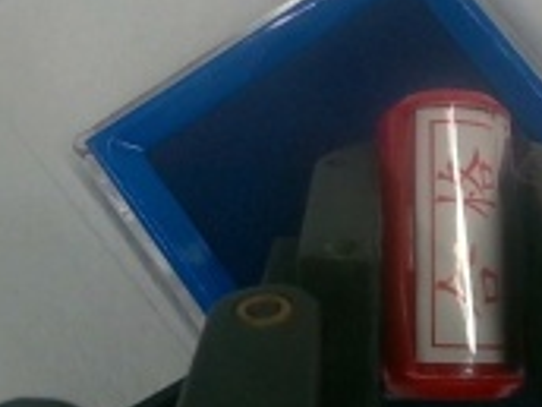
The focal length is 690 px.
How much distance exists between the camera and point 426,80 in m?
0.138

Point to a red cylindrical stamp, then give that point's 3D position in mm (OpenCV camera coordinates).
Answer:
(449, 244), at (23, 5, 86)

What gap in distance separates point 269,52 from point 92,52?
0.145 feet

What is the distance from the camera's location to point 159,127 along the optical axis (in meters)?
0.139

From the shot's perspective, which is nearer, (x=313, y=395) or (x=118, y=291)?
(x=313, y=395)

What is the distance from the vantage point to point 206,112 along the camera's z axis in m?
0.139

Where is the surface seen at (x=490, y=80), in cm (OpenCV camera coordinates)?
(4.5, -2.5, 13.6)

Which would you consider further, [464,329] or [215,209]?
[215,209]

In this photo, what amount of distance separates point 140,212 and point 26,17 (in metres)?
0.059

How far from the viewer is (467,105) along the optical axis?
0.294 feet

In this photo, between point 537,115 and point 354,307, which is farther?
point 537,115

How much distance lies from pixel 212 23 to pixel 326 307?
0.332 ft

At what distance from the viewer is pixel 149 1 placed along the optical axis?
0.532ft

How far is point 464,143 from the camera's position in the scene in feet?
0.288

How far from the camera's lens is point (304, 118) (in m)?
0.138

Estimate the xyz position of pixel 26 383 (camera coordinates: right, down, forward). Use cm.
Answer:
(-4.8, 3.5, 14.8)

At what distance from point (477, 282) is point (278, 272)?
25 millimetres

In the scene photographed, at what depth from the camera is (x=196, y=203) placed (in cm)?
13.7
